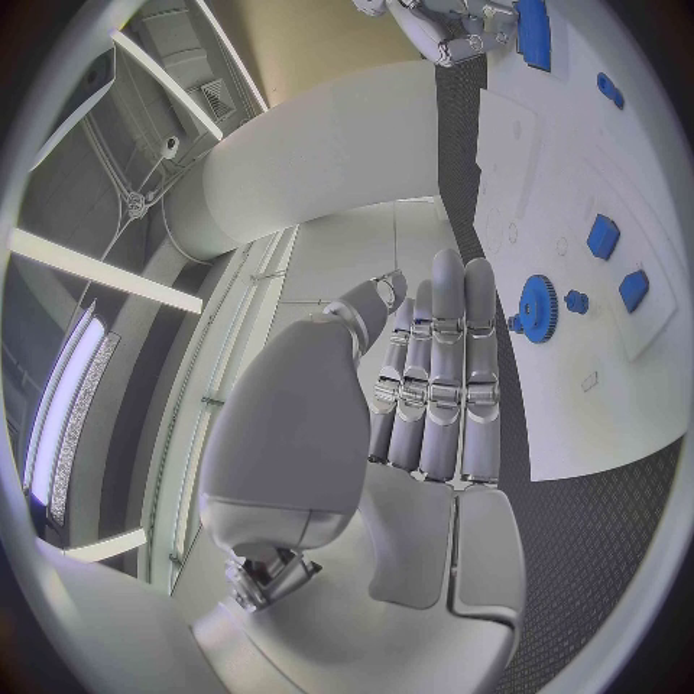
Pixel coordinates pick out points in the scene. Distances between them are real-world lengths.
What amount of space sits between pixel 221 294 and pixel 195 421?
90.7cm

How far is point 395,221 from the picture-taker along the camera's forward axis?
1248mm

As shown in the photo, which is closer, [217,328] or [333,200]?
[333,200]

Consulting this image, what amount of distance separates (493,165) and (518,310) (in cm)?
17.1

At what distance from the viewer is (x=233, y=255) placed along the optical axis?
153.8cm

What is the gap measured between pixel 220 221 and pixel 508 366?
1.770 m

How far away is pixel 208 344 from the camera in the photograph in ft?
4.757

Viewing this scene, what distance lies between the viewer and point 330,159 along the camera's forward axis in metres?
0.839

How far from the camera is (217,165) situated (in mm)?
909

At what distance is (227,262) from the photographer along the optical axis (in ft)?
4.962

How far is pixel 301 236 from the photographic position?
144.5 cm

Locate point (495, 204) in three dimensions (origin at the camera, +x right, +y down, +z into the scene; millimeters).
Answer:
(218, -175, 219)

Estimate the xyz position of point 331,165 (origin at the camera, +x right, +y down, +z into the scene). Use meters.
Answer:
(-0.096, -0.770, 0.861)

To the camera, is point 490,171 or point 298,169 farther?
point 298,169

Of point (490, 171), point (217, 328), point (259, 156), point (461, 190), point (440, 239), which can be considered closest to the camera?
point (490, 171)

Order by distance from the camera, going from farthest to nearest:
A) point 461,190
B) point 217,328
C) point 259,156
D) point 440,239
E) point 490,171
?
point 217,328 → point 440,239 → point 259,156 → point 461,190 → point 490,171

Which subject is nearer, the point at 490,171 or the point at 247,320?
the point at 490,171

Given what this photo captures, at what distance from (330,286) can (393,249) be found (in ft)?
1.461

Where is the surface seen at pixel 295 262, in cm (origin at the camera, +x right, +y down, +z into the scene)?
(-40.1, -51.3, 136.8)

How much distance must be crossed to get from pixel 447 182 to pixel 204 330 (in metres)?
1.808

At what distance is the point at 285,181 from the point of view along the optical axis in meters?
0.960

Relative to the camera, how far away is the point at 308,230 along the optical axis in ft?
4.764

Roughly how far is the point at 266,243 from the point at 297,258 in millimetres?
769
